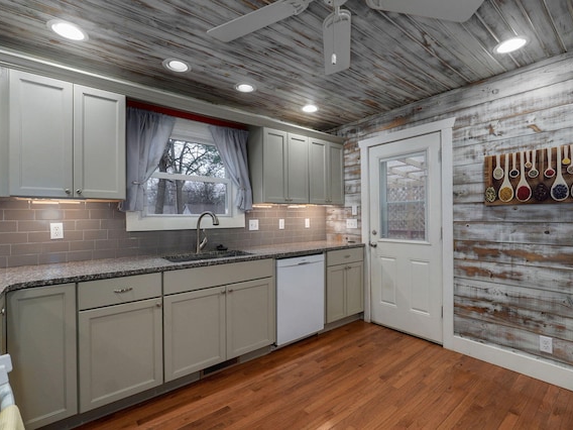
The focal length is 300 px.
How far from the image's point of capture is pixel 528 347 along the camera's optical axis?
2.37m

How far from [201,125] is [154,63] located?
780 millimetres

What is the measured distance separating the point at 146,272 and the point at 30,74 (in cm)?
146

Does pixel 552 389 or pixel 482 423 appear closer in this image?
pixel 482 423

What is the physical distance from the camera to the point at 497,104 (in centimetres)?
252

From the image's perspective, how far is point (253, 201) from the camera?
330 cm

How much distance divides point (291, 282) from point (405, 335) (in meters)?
1.40

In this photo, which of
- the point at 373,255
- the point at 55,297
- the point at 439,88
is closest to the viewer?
the point at 55,297

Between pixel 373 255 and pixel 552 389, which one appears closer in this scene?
pixel 552 389

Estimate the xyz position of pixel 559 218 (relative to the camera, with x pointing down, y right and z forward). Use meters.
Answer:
(0.03, 2.03, 2.20)

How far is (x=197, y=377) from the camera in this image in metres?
2.39

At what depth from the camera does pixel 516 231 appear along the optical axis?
7.95ft

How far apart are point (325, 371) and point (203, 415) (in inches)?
39.5

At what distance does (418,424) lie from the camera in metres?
1.85

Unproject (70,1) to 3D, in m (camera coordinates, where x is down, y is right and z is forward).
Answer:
(-1.15, -1.16, 1.65)

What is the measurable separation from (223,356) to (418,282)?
203 cm

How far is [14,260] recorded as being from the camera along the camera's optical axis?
2137mm

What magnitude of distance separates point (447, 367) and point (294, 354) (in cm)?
131

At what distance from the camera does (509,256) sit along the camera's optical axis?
245 centimetres

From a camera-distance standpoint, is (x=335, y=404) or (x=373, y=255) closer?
(x=335, y=404)

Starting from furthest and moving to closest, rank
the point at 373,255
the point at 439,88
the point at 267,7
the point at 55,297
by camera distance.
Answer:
the point at 373,255 > the point at 439,88 > the point at 55,297 > the point at 267,7

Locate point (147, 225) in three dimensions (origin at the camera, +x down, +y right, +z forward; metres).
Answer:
(0.09, -1.21, 2.67)

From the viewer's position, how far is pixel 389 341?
304cm
